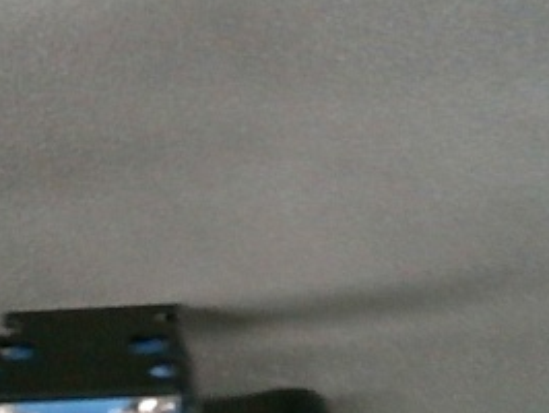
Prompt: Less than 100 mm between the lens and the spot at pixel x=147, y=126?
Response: No.

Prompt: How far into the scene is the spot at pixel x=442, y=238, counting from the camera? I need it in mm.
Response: About 148 mm.

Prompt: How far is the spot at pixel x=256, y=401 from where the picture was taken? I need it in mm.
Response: About 156 mm.

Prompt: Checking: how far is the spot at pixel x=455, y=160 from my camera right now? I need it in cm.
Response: About 14.2 cm.

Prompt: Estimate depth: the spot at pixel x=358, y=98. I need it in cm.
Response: About 13.6 cm.

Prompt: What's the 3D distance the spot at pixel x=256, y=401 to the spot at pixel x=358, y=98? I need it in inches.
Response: About 2.4 in.

